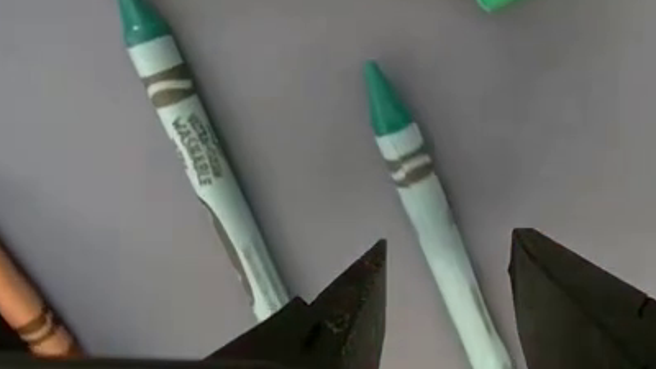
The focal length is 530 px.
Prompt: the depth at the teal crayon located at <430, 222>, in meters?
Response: Roughly 0.12m from the viewpoint.

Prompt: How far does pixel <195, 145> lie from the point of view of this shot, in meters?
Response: Approximately 0.12m.

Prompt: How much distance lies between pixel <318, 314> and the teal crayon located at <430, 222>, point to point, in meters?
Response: It's about 0.06m.

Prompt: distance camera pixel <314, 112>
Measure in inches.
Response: That's 5in.

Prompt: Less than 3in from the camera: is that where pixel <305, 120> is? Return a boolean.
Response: false

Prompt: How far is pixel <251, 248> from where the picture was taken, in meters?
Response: It's about 0.13m away.

